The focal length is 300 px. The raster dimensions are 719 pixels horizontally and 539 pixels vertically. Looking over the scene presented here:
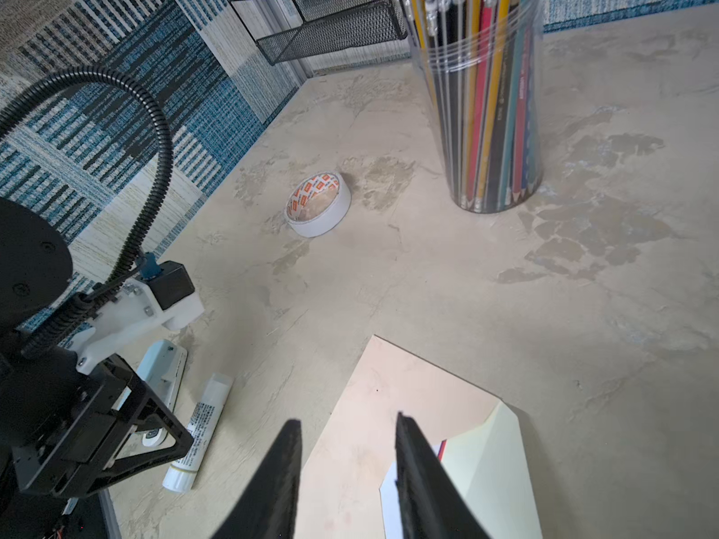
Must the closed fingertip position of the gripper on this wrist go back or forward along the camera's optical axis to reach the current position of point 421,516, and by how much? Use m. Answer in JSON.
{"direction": "back", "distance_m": 0.026}

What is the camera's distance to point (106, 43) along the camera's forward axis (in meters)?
0.48

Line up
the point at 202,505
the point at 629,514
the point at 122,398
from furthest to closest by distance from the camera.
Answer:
the point at 202,505 > the point at 122,398 > the point at 629,514

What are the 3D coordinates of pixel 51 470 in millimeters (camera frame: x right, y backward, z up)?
(-177, -168, -108)

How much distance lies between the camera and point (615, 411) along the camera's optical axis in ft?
0.61

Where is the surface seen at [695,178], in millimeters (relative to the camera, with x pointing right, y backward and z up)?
(247, -231, 62)

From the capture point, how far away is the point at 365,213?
37.0 centimetres

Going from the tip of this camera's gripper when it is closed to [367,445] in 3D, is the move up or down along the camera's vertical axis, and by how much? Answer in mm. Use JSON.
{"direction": "down", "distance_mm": 76}

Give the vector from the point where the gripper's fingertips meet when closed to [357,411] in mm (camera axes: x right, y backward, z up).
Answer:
(3, -155, -59)

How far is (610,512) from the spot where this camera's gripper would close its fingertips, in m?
0.17

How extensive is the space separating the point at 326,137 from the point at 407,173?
20.4cm

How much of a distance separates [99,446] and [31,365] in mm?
62

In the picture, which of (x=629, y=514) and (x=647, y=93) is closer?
(x=629, y=514)

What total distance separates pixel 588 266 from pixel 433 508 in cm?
23.5

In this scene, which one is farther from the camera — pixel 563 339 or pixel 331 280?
pixel 331 280

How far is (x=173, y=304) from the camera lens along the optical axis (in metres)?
0.24

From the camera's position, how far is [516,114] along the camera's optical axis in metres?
0.22

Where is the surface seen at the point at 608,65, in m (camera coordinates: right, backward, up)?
(0.259, -0.323, 0.199)

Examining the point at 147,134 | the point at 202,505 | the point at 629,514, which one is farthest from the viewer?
the point at 147,134

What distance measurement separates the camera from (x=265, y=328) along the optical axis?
345 millimetres

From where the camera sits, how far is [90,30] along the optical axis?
0.47 meters

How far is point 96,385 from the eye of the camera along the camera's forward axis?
0.19 metres

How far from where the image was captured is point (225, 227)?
1.658 feet

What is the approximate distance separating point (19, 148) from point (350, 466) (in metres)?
0.64

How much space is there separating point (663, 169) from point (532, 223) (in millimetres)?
98

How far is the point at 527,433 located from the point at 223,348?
1.024 feet

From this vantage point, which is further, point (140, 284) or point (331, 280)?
point (331, 280)
